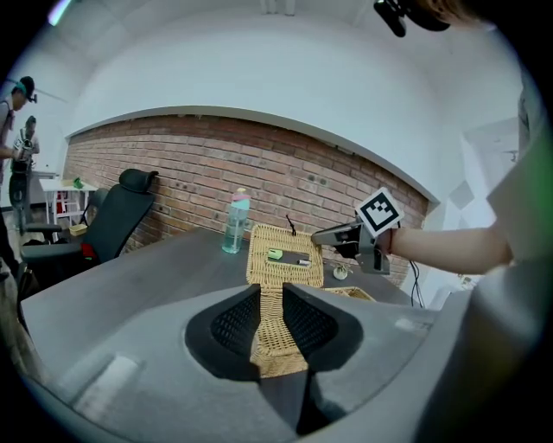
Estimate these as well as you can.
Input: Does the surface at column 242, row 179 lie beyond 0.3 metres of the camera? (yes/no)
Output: Yes.
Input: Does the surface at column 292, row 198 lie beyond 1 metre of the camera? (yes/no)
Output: No.
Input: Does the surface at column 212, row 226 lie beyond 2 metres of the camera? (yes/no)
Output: No.
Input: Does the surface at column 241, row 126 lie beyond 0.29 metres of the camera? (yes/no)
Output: Yes.
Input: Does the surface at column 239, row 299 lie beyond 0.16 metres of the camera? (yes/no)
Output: No.
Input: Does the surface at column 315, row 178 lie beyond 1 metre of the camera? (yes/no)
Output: No.
